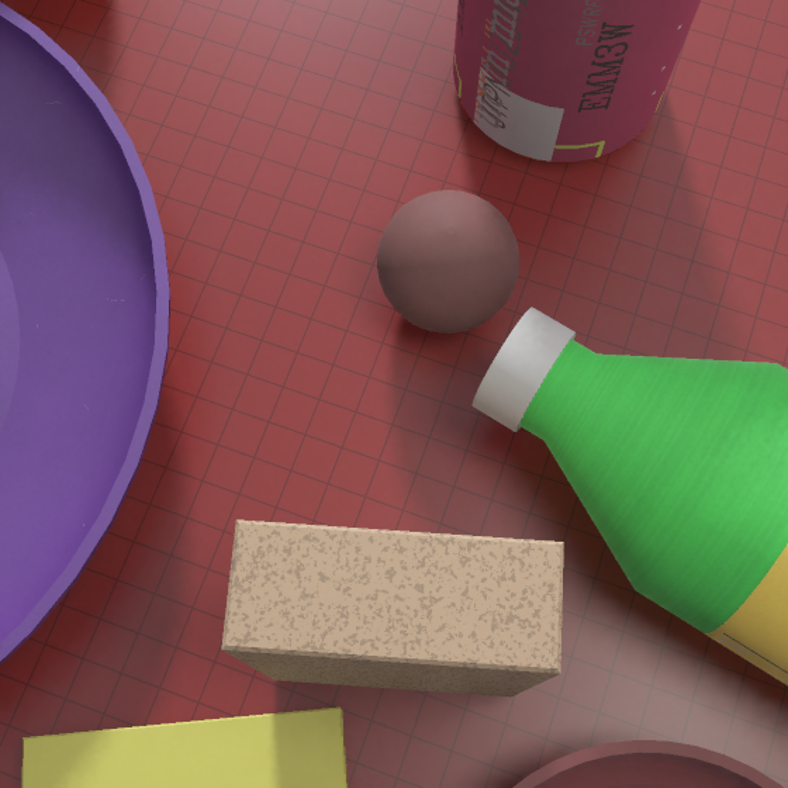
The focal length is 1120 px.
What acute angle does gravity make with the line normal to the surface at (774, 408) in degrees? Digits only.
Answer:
21
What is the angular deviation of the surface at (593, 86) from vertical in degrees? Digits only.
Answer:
0
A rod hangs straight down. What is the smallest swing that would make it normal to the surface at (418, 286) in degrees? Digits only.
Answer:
51
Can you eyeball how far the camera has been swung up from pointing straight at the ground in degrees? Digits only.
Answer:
18
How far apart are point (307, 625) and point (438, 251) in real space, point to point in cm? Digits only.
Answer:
12
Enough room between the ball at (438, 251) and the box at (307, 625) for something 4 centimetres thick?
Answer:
Yes.
